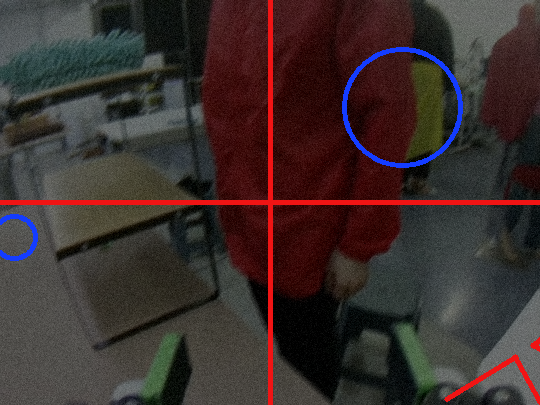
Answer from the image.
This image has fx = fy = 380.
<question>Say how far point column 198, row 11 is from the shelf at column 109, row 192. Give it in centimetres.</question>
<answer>756.0 cm</answer>
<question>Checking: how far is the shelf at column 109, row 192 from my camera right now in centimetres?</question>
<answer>56.9 cm</answer>
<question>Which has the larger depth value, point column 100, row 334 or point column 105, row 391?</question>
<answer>Point column 100, row 334</answer>
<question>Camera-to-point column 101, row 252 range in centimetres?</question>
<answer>72.7 cm</answer>
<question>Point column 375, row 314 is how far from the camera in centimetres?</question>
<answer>115.2 cm</answer>
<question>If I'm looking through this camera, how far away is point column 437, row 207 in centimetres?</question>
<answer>272.5 cm</answer>
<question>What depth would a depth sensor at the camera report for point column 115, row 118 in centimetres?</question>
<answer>517.0 cm</answer>
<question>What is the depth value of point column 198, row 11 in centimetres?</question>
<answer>695.3 cm</answer>
